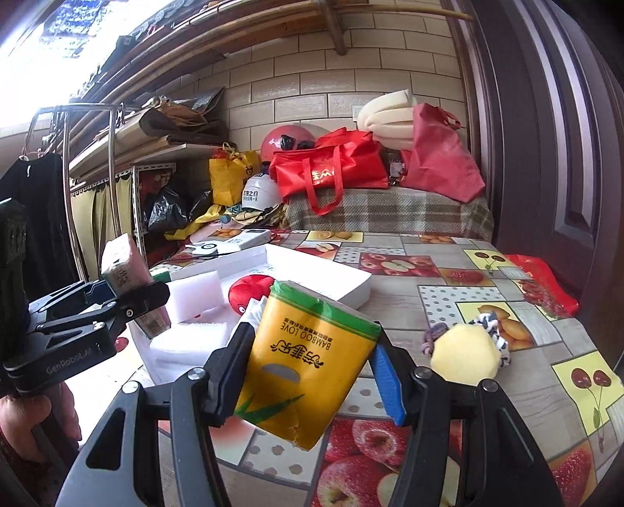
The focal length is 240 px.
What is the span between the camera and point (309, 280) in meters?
0.410

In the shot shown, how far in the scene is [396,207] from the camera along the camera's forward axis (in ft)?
2.416

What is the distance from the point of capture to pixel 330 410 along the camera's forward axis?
0.300ft

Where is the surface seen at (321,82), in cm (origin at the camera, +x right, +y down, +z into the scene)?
(6.2, -88.7, 92.9)

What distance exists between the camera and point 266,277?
12.35 inches

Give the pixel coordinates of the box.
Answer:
[351,289]

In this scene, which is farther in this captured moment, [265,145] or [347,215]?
[265,145]

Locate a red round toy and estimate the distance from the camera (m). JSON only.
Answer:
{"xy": [250, 293], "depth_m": 0.286}

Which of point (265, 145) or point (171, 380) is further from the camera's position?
point (265, 145)

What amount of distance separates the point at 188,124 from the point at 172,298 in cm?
100.5

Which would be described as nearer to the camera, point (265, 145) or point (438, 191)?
point (438, 191)

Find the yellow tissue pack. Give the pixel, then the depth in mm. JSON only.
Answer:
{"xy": [308, 359], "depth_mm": 94}

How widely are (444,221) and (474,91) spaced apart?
0.601 metres

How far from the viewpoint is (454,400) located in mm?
62

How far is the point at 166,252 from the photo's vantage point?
115.2cm

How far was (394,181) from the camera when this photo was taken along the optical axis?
0.853m

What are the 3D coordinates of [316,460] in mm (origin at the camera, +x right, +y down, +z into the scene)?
(5, 141, 131)

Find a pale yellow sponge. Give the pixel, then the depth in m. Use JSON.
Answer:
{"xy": [466, 359], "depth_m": 0.155}

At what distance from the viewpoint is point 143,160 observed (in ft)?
2.682

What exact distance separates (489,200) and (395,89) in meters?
0.668

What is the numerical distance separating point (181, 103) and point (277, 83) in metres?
0.497
